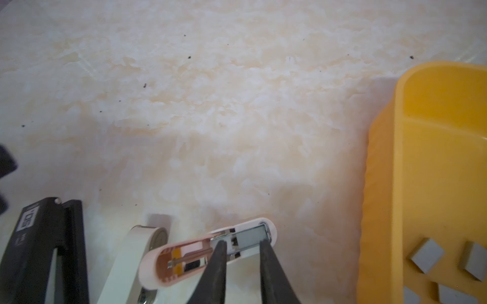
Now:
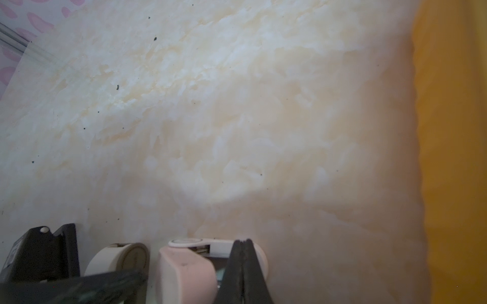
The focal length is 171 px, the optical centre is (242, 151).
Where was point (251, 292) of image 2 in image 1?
on the gripper
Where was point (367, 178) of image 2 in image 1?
[334, 210]
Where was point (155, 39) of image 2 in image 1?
[189, 57]
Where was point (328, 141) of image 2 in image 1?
[315, 182]
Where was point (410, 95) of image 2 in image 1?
[362, 167]
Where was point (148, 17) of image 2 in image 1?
[184, 35]
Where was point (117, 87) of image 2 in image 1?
[144, 85]
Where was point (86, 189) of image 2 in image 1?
[98, 171]
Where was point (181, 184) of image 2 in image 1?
[203, 187]
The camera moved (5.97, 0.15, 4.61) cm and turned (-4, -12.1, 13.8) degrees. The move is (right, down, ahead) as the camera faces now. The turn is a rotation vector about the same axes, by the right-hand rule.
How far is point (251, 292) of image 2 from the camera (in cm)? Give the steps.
Match in image 1: it moves with the camera, so can't triangulate
Depth ~ 6.0 cm
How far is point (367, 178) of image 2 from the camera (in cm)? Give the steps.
Match in image 1: (334, 210)
Lens distortion: small
Corrected for the turn = (334, 210) rotated by (4, 12.1, -13.8) degrees = (397, 174)
Parallax in x = 397 - 367 = 30 px
Pixels from centre = 397 - 242 = 155 px
Depth = (focal length * move right - pixels from centre * move ahead) / parallax = (171 * 5.97 - 155 * 4.61) / 30 = (1020.87 - 714.55) / 30 = 306.32 / 30 = 10.2 cm
